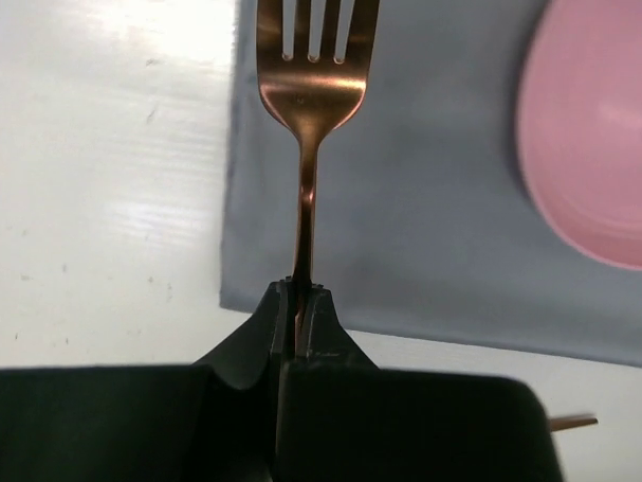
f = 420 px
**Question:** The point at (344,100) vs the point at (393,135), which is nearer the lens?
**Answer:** Comparing the point at (344,100) with the point at (393,135), the nearer to the camera is the point at (344,100).

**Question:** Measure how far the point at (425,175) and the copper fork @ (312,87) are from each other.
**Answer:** The actual distance between the point at (425,175) and the copper fork @ (312,87) is close to 11cm.

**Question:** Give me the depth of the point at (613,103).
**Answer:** The point at (613,103) is at a depth of 21cm.

